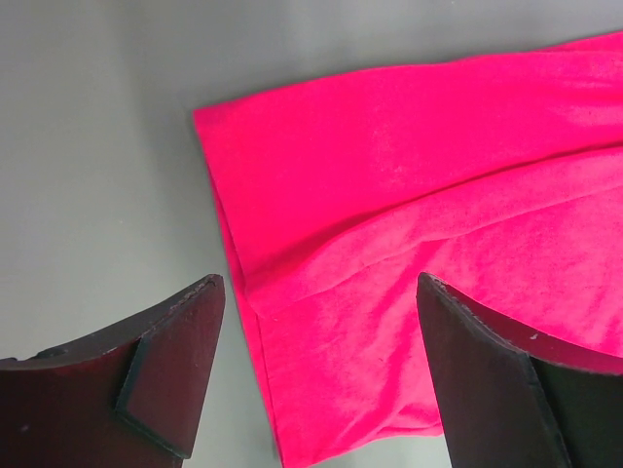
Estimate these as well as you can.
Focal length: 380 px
Is the red cloth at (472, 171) leftward or rightward of the gripper?
=> right
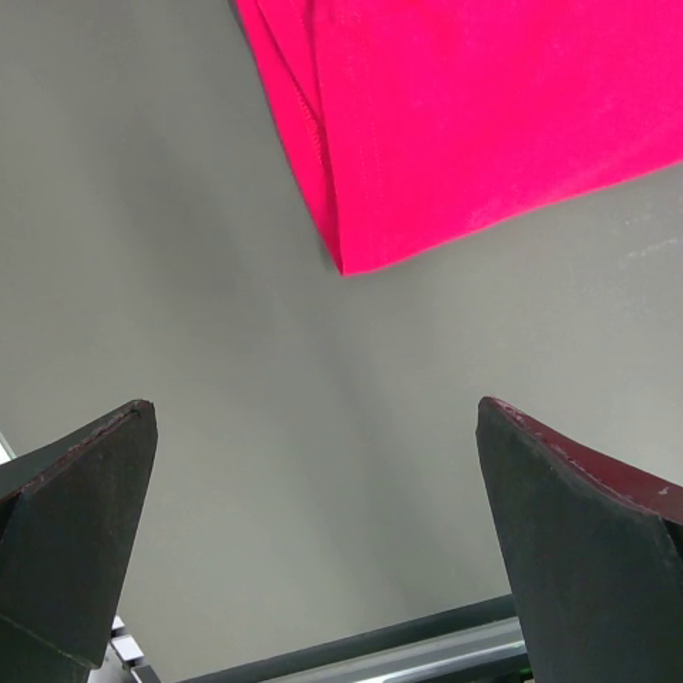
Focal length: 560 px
Is the cloth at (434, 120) leftward or rightward of the gripper?
=> right
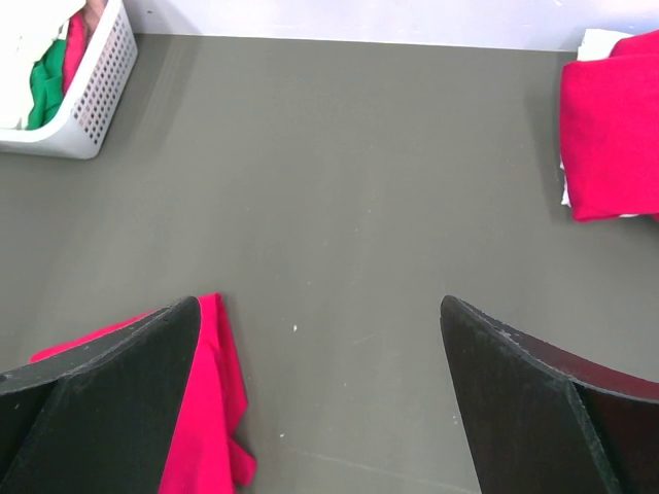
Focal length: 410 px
Is the cloth at (610, 95) leftward or rightward of the gripper?
=> right
